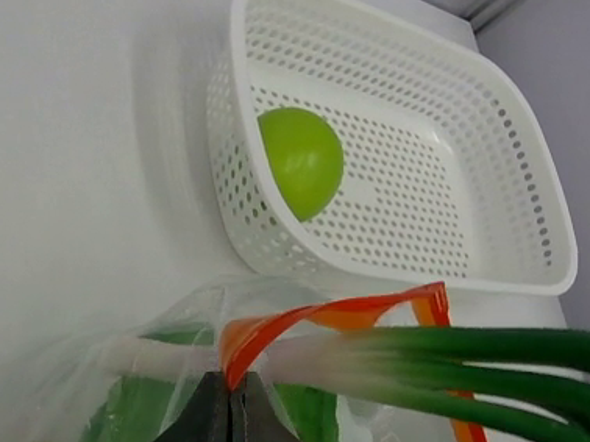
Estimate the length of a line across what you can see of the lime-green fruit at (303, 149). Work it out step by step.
True size ≈ 7.0 cm
Opposite edges: (290, 109), (322, 206)
Size in pixels = √((322 − 290)² + (206 − 109)²) = 102 px
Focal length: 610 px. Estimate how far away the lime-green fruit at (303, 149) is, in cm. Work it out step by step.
Distance = focal length × true size / size in pixels = 610 × 7.0 / 102 = 41.9 cm
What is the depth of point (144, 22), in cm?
47.1
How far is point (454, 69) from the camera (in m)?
0.572
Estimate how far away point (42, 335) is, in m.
0.349
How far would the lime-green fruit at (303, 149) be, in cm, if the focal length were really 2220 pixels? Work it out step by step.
Distance = focal length × true size / size in pixels = 2220 × 7.0 / 102 = 152.4 cm
